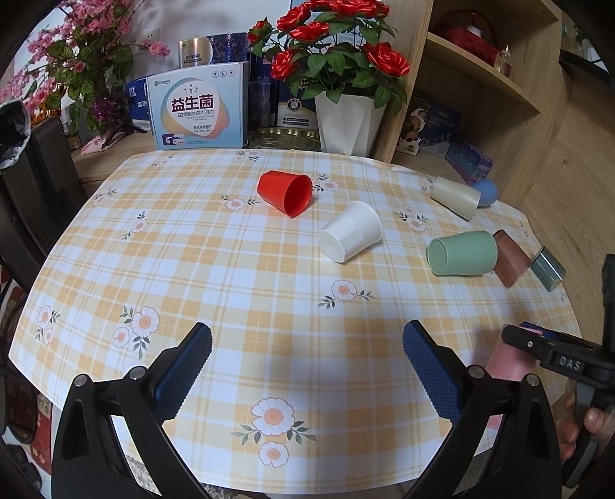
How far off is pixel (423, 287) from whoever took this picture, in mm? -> About 293 millimeters.
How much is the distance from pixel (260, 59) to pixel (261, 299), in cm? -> About 63.9 centimeters.
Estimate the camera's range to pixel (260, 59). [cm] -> 48.2 centimeters or so.
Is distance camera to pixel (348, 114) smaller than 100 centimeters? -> Yes.
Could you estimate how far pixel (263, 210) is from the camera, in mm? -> 356 millimeters.
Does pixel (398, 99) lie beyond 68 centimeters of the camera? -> No.
